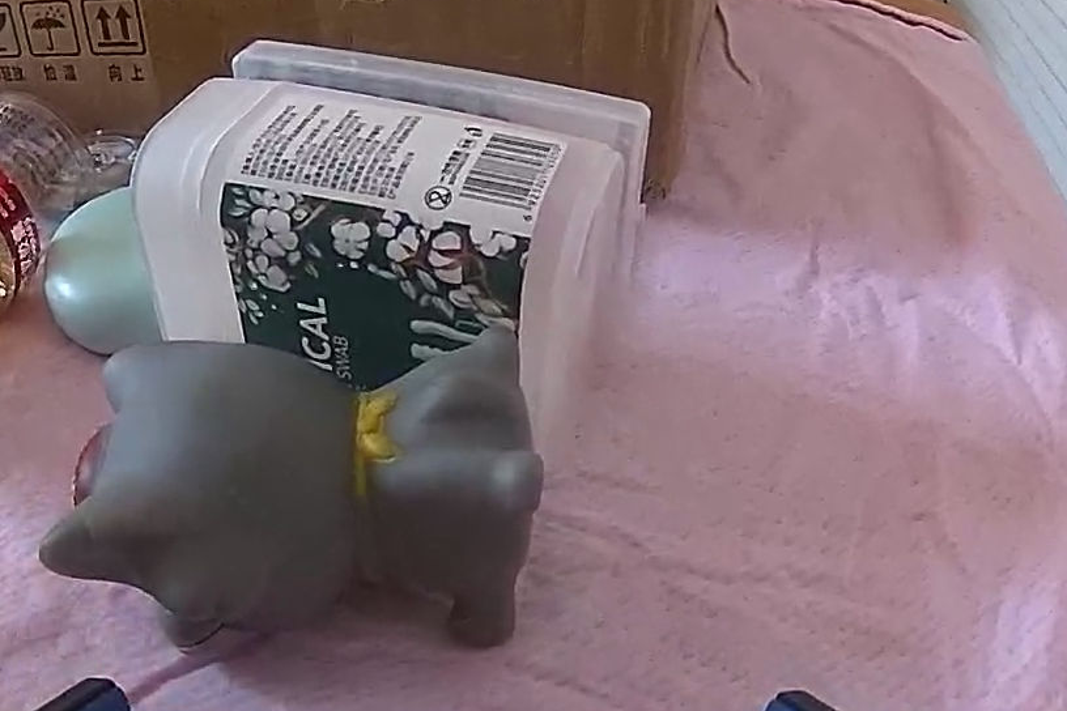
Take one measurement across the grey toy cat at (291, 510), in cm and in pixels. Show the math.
Real span ≈ 4.4 cm
Edge pixels: (291, 629), (292, 355)
Span in pixels = sqrt((292 - 291)^2 + (629 - 355)^2) = 274 px
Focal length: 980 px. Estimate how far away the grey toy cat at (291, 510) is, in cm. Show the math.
Distance = focal length * real span / span in pixels = 980 * 4.4 / 274 = 15.7 cm
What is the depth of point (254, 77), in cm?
19.2
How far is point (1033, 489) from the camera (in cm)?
18.6
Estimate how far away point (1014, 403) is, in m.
0.21
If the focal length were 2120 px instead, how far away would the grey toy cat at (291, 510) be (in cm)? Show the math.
Distance = focal length * real span / span in pixels = 2120 * 4.4 / 274 = 34.0 cm
